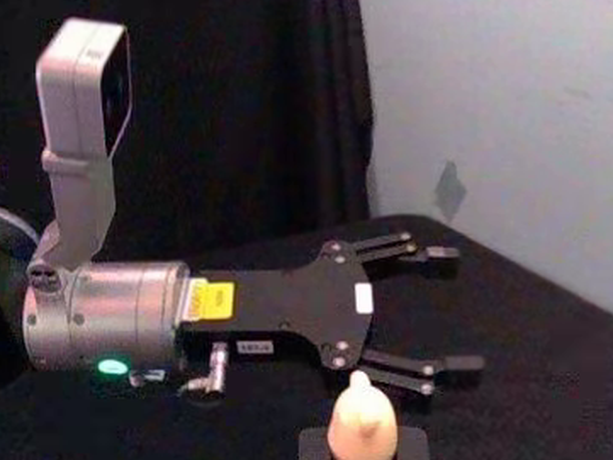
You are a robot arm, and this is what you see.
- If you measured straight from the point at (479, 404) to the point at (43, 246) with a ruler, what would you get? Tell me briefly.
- About 31 cm apart.
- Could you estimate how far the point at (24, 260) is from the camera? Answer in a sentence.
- The camera is 36 cm from the point at (24, 260).
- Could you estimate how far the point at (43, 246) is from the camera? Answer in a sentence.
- I'd estimate 32 cm.
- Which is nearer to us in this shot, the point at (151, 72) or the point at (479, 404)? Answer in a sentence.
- The nearer one is the point at (479, 404).
